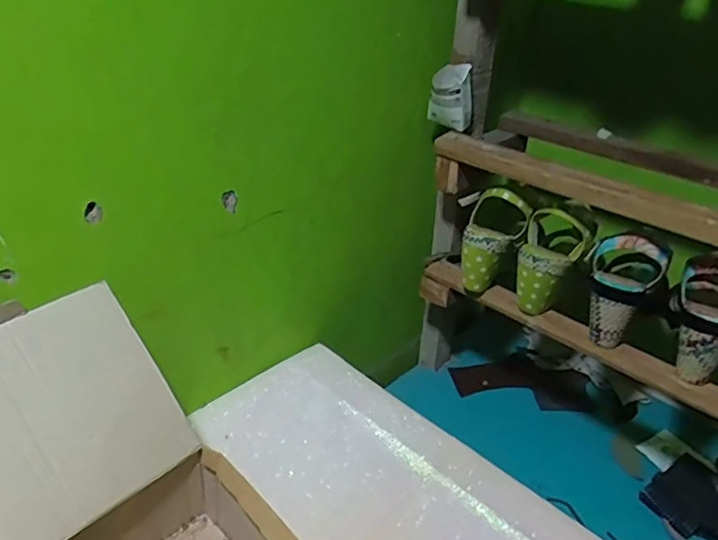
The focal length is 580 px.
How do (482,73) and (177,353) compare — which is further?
(482,73)

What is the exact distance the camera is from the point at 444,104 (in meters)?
0.767

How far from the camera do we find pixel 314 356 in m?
0.817

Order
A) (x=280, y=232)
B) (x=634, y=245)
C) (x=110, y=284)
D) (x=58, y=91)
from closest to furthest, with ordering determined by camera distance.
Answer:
(x=58, y=91) → (x=110, y=284) → (x=634, y=245) → (x=280, y=232)

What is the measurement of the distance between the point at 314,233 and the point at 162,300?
0.229 m

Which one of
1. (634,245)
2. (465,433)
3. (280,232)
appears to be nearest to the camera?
(634,245)

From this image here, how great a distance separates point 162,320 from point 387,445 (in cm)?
29.9

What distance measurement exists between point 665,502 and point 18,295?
0.803m

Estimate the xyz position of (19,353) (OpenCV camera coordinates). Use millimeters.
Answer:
(-296, 73, 505)

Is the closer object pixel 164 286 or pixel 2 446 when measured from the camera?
pixel 2 446

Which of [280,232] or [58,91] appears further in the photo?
[280,232]

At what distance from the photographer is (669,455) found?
857 mm

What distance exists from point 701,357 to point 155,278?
58.4 cm

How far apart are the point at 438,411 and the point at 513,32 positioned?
1.960ft

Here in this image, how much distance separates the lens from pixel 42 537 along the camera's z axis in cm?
47.0

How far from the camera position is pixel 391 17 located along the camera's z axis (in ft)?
2.352

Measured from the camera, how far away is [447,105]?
2.511ft

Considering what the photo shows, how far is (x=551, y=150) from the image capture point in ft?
2.724

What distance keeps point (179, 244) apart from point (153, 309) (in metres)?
0.075

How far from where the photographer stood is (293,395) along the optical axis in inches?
29.98

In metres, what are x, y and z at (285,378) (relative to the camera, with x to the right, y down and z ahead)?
(-0.100, 0.147, 0.787)

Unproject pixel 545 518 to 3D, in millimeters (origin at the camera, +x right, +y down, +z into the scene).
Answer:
(198, 264, 615)

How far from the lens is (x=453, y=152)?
74.5cm
